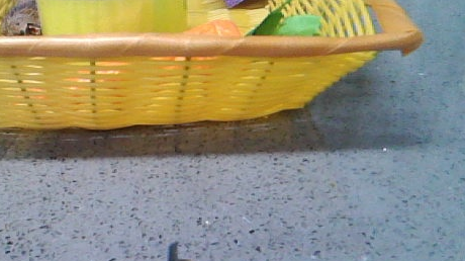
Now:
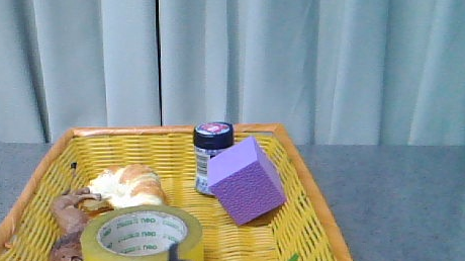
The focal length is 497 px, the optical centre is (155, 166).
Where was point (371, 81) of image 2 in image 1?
out of view
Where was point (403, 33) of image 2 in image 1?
out of view
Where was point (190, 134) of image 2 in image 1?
out of view
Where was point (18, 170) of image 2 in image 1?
out of view
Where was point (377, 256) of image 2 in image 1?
hidden
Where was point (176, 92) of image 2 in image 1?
out of view
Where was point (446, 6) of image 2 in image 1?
out of view
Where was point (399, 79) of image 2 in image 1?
out of view
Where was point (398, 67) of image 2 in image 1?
out of view
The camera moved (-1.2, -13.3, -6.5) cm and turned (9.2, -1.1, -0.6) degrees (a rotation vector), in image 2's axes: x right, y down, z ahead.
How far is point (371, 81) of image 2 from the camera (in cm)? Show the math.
Same point in image 1: out of view, so can't triangulate
Depth by eye ≈ 72.6 cm
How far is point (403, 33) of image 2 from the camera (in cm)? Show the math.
Same point in image 1: out of view, so can't triangulate
Depth by eye ≈ 70.5 cm
